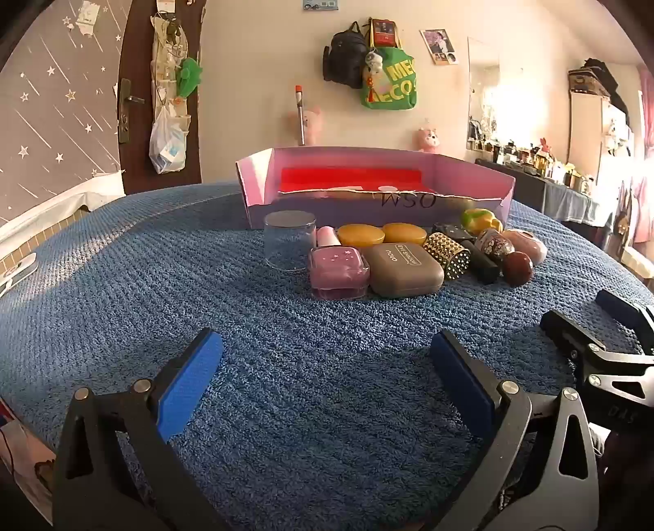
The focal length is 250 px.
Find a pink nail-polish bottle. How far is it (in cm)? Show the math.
Pixel: (339, 273)
Edge pixels: (309, 263), (367, 263)
Apparent size = 367 - 309 = 58 px
True size ≈ 3.5 cm
Depth = focal length · true size / apparent size = 250 · 3.5 / 58 = 15.1 cm
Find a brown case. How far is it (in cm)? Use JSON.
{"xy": [403, 270], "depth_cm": 14.3}
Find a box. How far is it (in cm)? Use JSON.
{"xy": [393, 177], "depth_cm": 42.6}
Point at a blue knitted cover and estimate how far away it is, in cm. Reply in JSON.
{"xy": [325, 421], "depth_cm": 8.0}
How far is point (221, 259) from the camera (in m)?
0.186
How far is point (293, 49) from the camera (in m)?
1.068
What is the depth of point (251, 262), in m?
0.183
